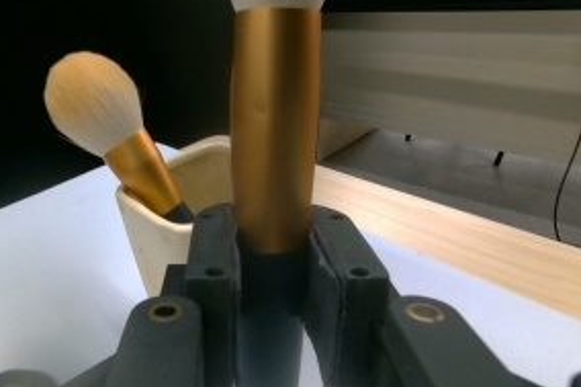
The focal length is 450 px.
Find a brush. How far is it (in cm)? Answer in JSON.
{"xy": [93, 95], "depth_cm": 21.9}
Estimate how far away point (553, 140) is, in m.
1.187
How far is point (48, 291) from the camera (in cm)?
35.8
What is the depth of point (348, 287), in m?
0.063
